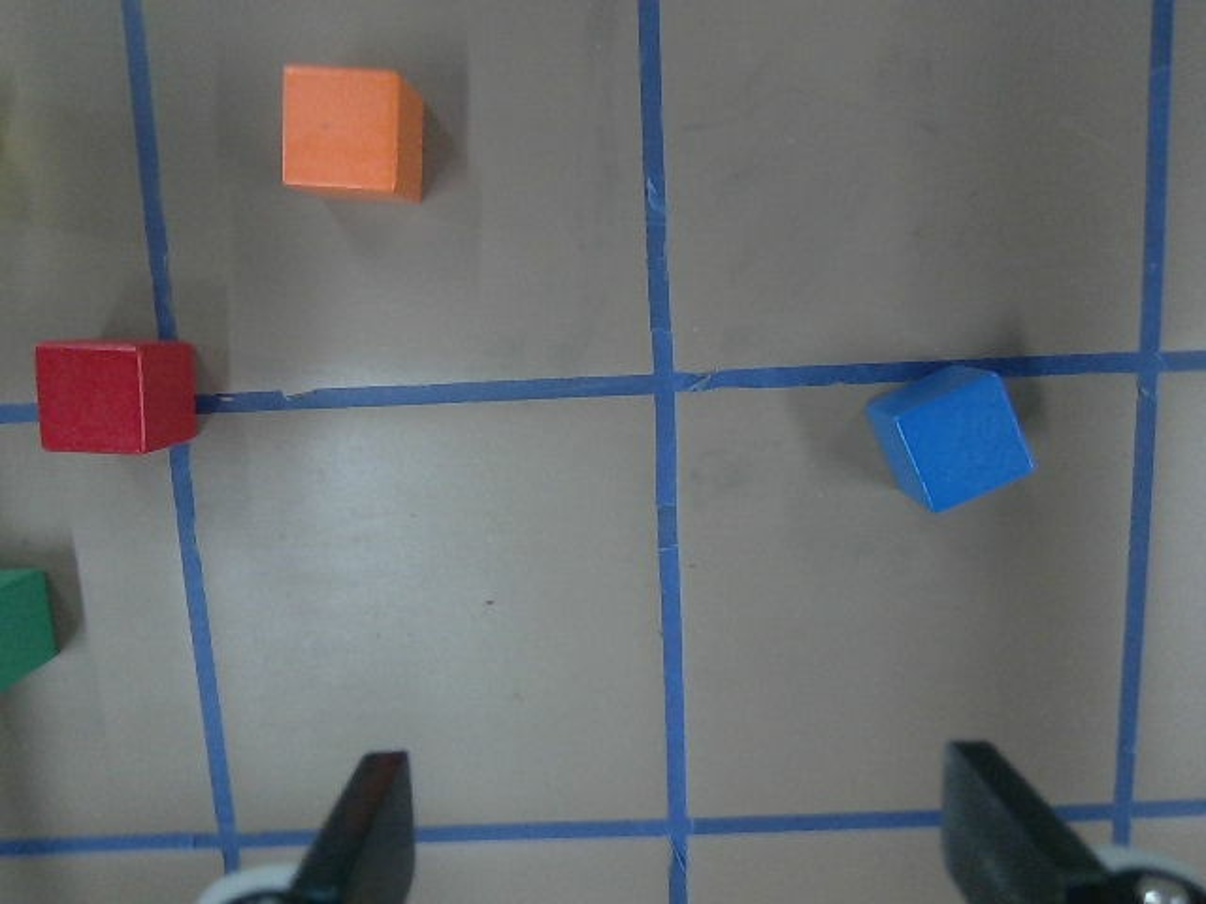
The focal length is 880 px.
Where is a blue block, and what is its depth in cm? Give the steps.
Location: (948, 432)
Endpoints: (890, 463), (1011, 410)
Span in pixels = sqrt((1011 - 890)^2 + (463 - 410)^2) = 132 px
Real span: about 5.7 cm
Depth = focal length * real span / span in pixels = 880 * 5.7 / 132 = 38.0 cm
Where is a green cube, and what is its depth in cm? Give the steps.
Location: (27, 629)
Endpoints: (28, 569), (28, 673)
Span in pixels = 673 - 569 = 104 px
Real span: about 5.2 cm
Depth = focal length * real span / span in pixels = 880 * 5.2 / 104 = 44.0 cm
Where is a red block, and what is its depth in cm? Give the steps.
Location: (110, 396)
Endpoints: (116, 341), (116, 452)
Span in pixels = 452 - 341 = 111 px
Real span: about 5.0 cm
Depth = focal length * real span / span in pixels = 880 * 5.0 / 111 = 39.6 cm
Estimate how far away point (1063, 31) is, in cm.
40.4
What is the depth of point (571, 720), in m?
0.465
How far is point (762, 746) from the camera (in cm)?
46.5
